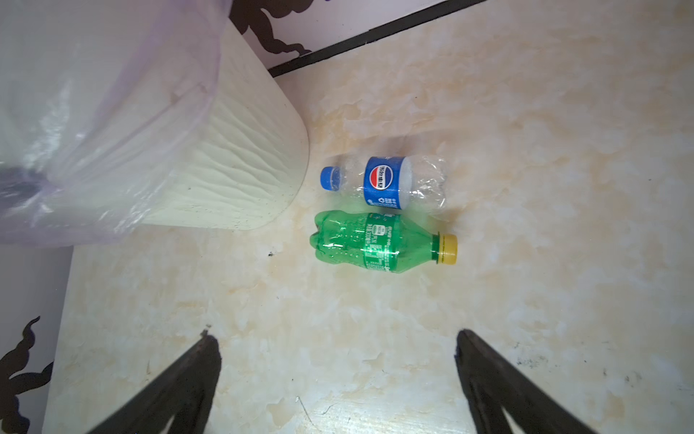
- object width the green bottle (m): 0.057
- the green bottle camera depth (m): 0.257
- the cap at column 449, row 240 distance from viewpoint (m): 0.249
